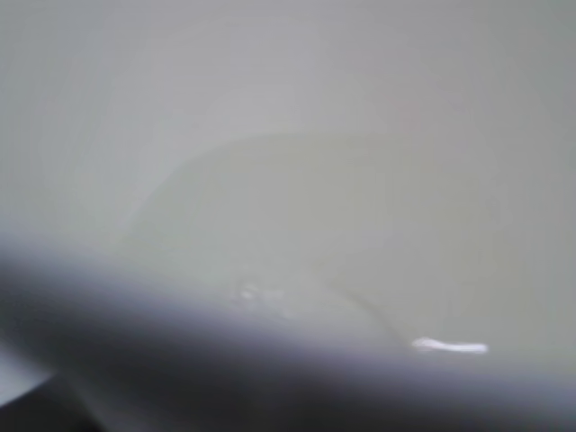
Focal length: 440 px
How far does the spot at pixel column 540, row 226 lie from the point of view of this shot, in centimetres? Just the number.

25.8

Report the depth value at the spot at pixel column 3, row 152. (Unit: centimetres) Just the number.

30.9

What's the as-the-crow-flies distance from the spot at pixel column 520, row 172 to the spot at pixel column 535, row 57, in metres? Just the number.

0.063

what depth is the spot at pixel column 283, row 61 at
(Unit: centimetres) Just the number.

27.1

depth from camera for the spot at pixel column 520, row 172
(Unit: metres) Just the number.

0.255

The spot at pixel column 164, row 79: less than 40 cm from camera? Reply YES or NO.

YES

